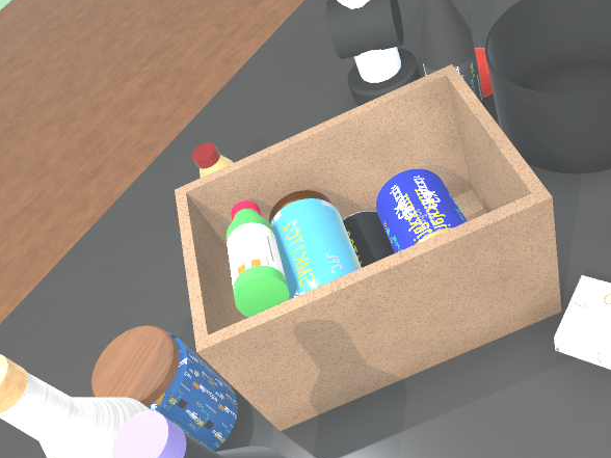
What's the distance between the spot at (286, 224) and the pot at (593, 56)? 18.5 inches.
What's the distance between the bottle at (255, 261) and the spot at (580, 341)? 11.6 inches.
What's the distance between the spot at (196, 393) and the spot at (558, 399)? 12.9 inches.
What's the distance between the spot at (372, 231) and the spot at (328, 108)? 13.0 inches.
What distance separates the pot at (593, 56) from the camera? 30.1 inches.
Guess how far the bottle at (255, 261) is from the lens. 20.7 inches.
